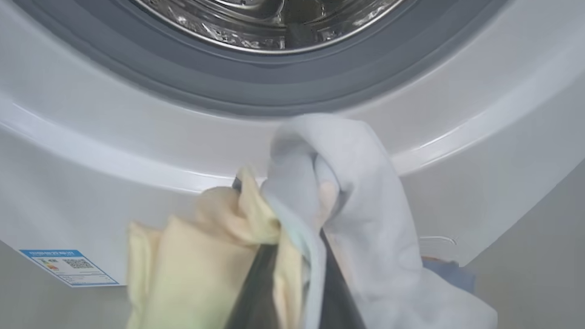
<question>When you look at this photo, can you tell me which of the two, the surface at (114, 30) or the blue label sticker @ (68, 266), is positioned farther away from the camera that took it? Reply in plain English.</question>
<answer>For the surface at (114, 30) versus the blue label sticker @ (68, 266), the deeper object is the blue label sticker @ (68, 266).</answer>
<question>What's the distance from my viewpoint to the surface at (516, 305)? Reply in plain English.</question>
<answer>The surface at (516, 305) appears at a camera distance of 0.40 metres.</answer>
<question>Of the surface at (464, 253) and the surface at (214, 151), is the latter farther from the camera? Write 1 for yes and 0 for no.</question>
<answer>0</answer>
